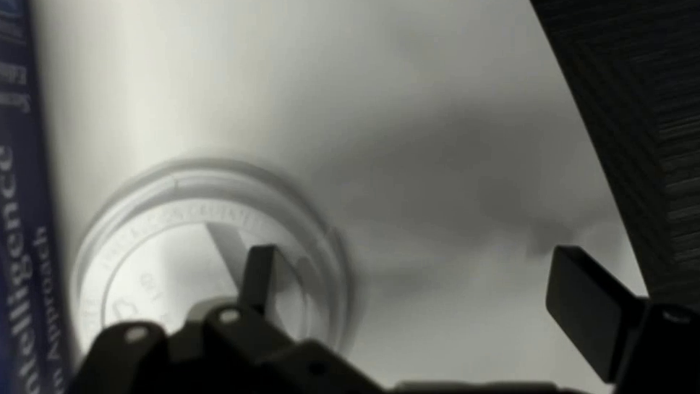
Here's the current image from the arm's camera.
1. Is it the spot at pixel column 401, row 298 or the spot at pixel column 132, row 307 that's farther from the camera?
the spot at pixel column 401, row 298
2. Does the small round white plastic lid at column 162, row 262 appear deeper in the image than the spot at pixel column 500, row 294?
no
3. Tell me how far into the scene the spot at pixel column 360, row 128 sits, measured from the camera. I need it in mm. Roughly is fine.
174 mm
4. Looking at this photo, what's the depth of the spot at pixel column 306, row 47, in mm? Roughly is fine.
167 mm
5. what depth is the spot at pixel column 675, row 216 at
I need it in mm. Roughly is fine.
1010 mm
